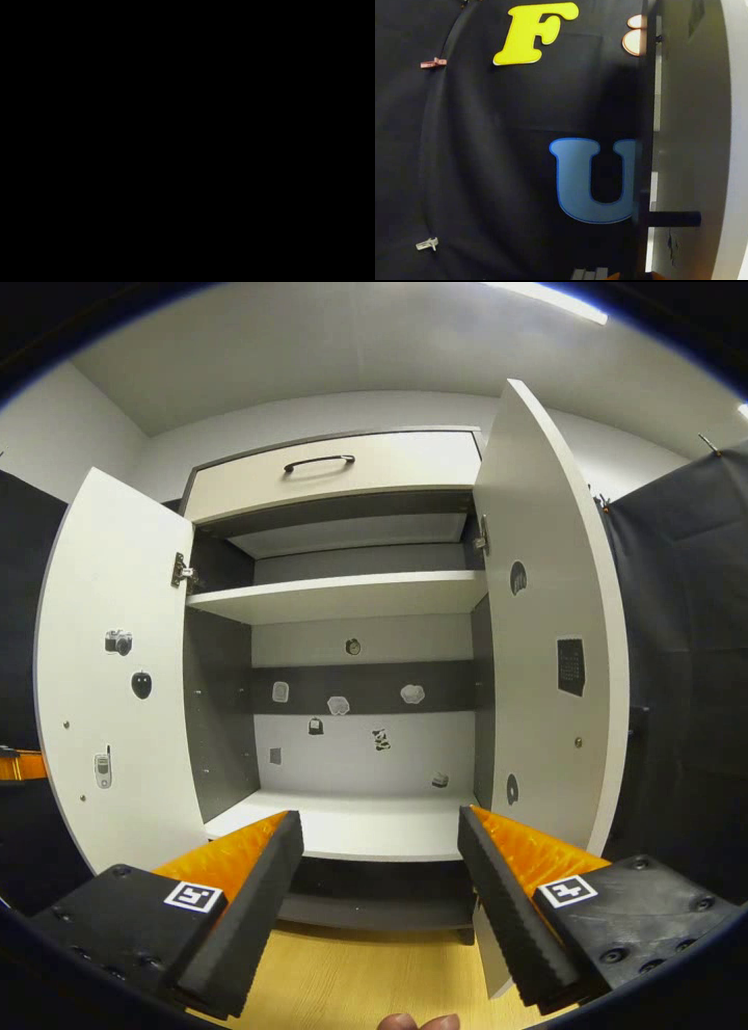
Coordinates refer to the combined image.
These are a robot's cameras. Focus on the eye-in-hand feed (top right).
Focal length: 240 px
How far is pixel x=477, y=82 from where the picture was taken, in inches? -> About 31.4 inches.
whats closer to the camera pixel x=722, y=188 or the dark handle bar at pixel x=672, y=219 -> Pretty sure it's pixel x=722, y=188.
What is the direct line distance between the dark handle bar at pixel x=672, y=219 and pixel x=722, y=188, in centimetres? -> My estimate is 3.7 centimetres.
